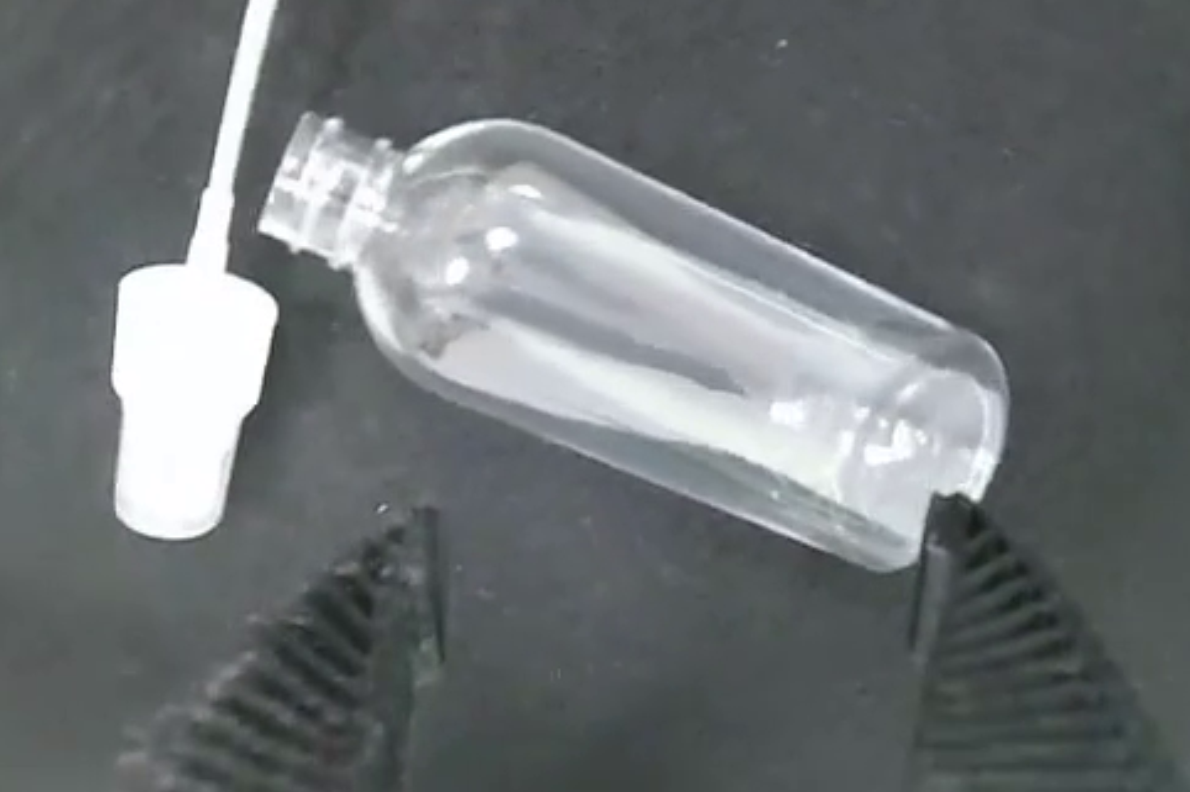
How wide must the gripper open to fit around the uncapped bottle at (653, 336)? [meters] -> 0.05 m
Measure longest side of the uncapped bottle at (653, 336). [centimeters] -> 14 cm
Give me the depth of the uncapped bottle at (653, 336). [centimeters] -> 19 cm
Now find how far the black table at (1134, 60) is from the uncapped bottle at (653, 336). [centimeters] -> 9 cm
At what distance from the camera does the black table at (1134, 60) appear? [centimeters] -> 19 cm
